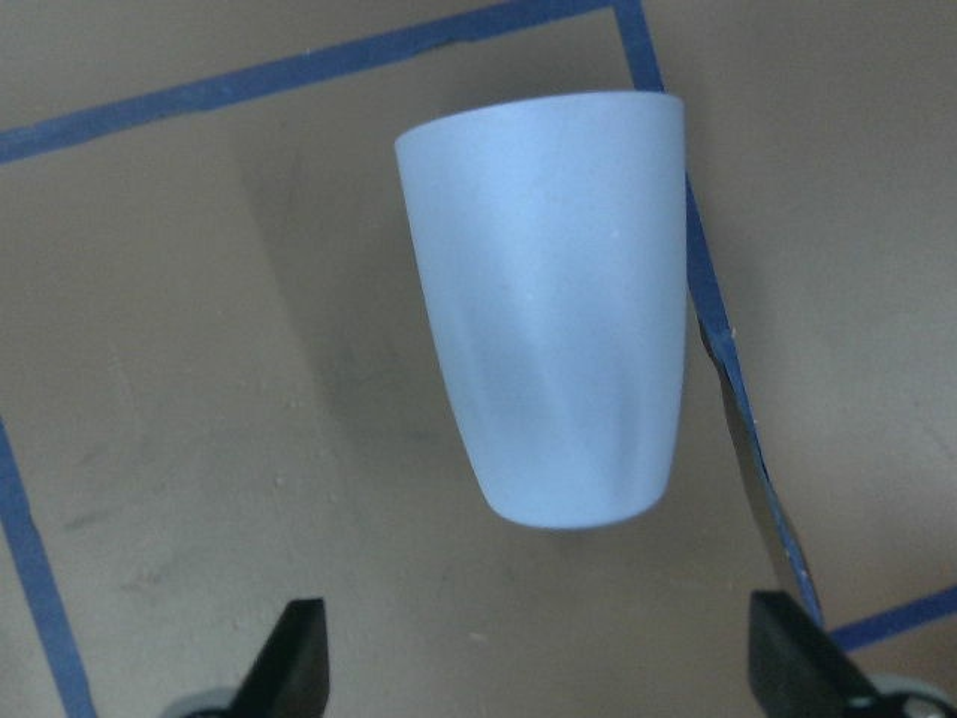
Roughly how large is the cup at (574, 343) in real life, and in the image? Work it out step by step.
Actual size ~ 11.0 cm
Edges: (534, 100), (605, 524)
Size in the image = sqrt((605 - 534)**2 + (524 - 100)**2) = 430 px
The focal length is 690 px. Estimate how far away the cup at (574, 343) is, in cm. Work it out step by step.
Distance = focal length * actual size / size in the image = 690 * 11.0 / 430 = 17.7 cm
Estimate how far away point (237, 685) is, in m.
0.23
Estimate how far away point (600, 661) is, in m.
0.24
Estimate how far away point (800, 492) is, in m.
0.25
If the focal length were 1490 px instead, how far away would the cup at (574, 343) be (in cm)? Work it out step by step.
Distance = focal length * actual size / size in the image = 1490 * 11.0 / 430 = 38.1 cm
